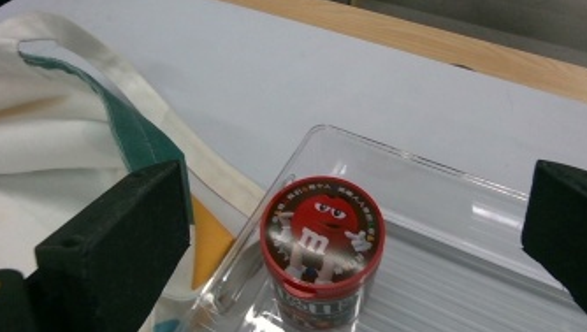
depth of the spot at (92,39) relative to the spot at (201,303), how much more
Approx. 0.148 m.
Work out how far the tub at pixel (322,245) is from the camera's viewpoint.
Approx. 0.189 m.
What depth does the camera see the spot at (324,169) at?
Approx. 0.315 m.
